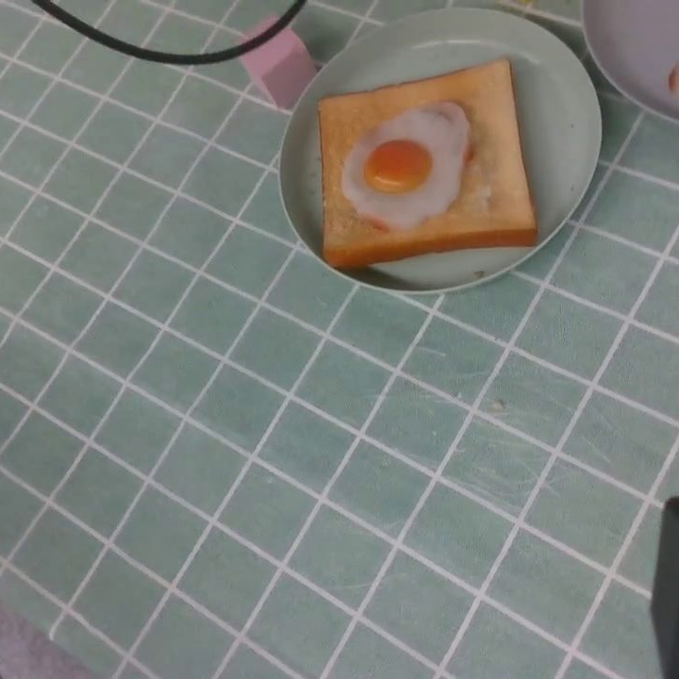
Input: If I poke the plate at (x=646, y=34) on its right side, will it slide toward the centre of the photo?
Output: yes
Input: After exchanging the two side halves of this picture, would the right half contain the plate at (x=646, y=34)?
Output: no
